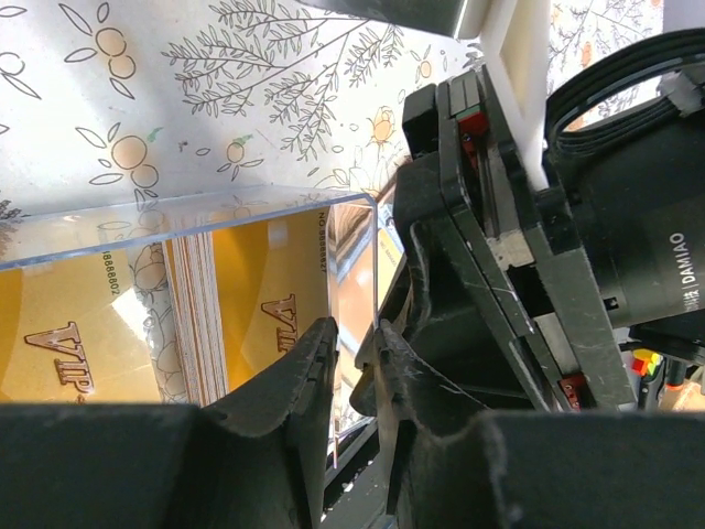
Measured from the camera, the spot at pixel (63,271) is 0.157 metres away.
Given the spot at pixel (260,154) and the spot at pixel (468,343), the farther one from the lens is the spot at pixel (260,154).
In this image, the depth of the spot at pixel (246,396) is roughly 0.085 metres.
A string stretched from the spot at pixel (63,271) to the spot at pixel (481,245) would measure 0.136 metres.
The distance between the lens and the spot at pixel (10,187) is 0.151 metres.
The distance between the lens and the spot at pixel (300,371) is 0.098 metres.
